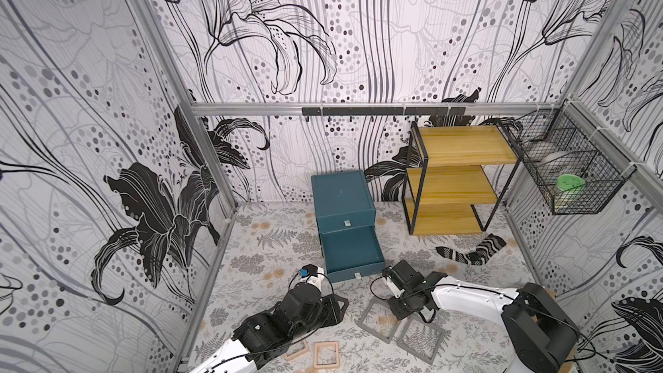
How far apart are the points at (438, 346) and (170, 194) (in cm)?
91.0
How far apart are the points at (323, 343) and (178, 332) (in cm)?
47.0
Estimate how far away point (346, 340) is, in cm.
87.4
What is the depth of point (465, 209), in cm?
118.9
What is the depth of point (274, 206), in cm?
123.2
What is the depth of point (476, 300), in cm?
54.9
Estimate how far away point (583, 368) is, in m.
0.863
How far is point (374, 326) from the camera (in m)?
0.900
